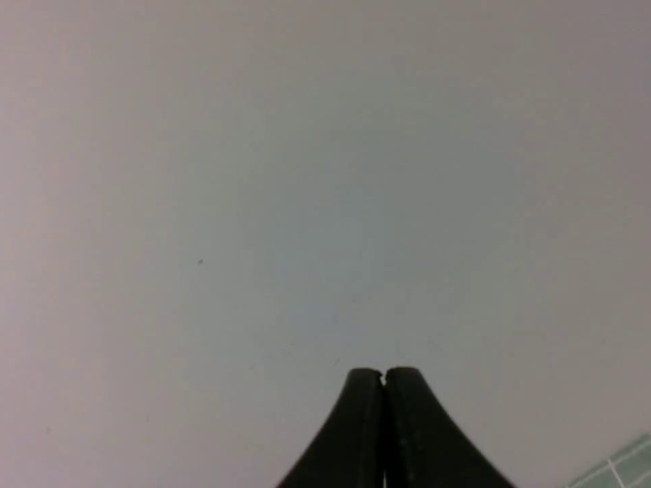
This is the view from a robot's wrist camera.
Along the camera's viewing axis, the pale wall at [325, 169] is 40.1 cm out.
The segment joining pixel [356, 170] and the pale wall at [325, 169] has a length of 2.0 cm.
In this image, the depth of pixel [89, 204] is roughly 40.5 cm.
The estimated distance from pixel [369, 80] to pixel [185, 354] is 23.3 cm.
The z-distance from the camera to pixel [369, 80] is 37.9 cm.
